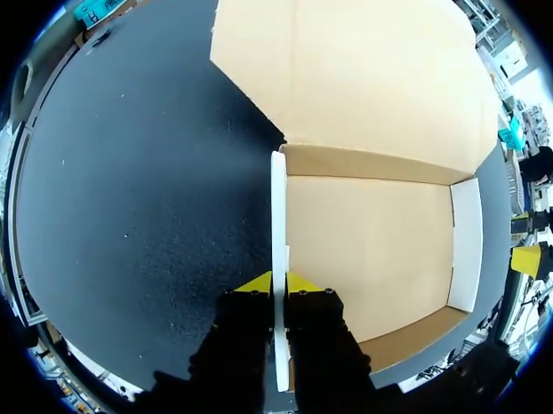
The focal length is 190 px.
which one is more distant the point at (x=220, y=85) or the point at (x=194, y=347)
The point at (x=220, y=85) is more distant.
Kindly provide the distance between the point at (x=172, y=263) and the tray floor at (x=368, y=254). (Unit: cm)
They're about 13.8 centimeters apart.
The point at (x=193, y=307) and the point at (x=220, y=85): distance in cm?
It comes to 17.0 centimeters.
Tell me how far into the scene the tray floor at (x=368, y=254) sits, measured from the camera. (Unit: cm)
The camera is 12.2 centimeters from the tray floor at (x=368, y=254).
Distance of the point at (x=194, y=347) relative to the point at (x=266, y=259) in cm?
Just about 9.3 centimeters.
